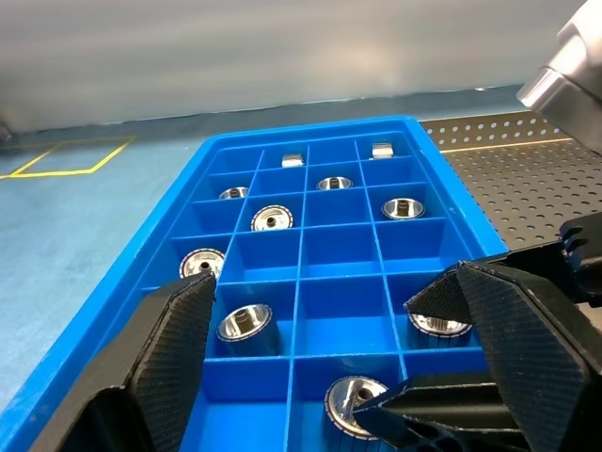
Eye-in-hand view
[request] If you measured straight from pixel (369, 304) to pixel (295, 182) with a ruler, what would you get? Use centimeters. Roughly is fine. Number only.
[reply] 16
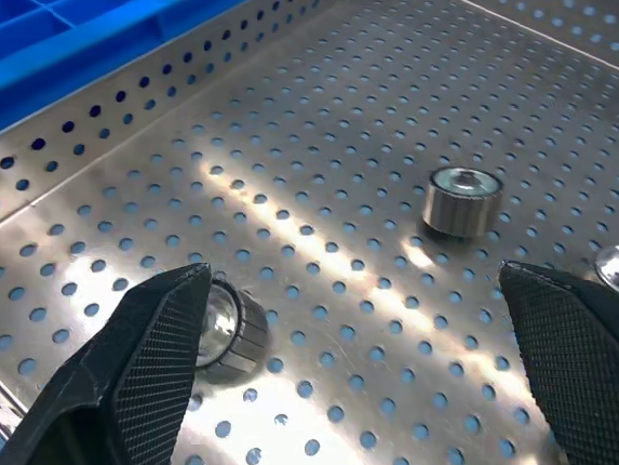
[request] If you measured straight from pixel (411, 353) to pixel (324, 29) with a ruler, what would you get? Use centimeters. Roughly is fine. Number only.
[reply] 26
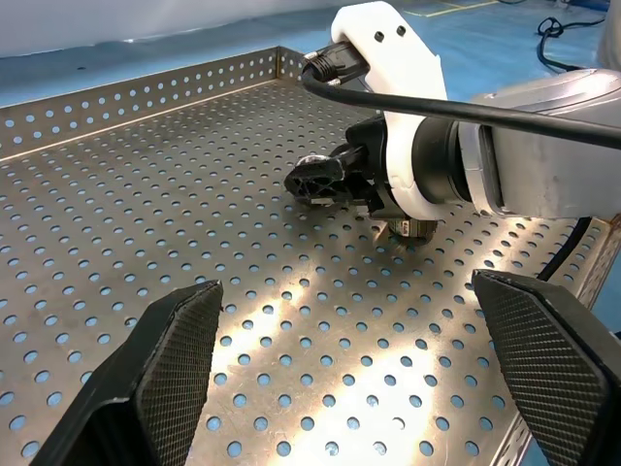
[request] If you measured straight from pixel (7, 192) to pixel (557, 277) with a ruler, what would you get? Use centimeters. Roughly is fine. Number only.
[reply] 38
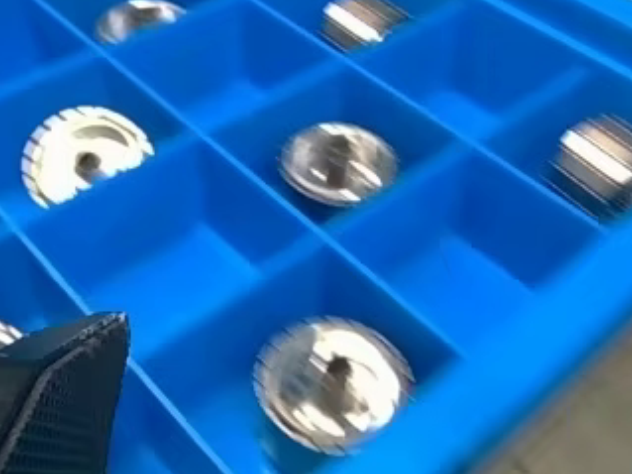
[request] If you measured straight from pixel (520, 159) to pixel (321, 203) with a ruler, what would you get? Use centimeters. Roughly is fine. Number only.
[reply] 6
